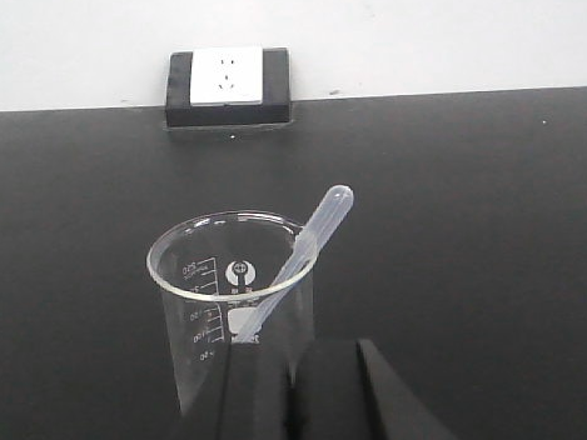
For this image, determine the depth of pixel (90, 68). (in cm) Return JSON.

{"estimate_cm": 79.7}

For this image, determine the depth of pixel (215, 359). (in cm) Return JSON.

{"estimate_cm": 10.7}

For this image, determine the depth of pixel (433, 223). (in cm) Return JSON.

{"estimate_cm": 50.1}

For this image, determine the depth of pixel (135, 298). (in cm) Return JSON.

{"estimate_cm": 42.2}

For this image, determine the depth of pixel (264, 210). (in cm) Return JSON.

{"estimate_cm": 53.7}

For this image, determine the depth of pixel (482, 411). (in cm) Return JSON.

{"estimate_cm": 31.6}

